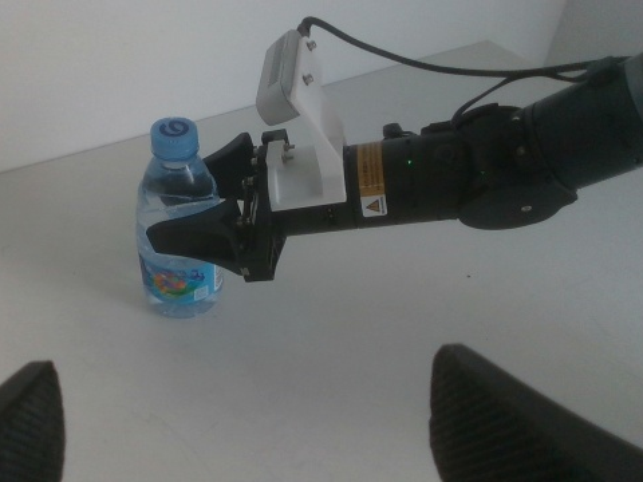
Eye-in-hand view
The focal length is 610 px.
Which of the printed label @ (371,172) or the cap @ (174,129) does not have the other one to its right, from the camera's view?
The printed label
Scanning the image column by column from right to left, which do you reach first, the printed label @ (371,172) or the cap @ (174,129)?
The printed label
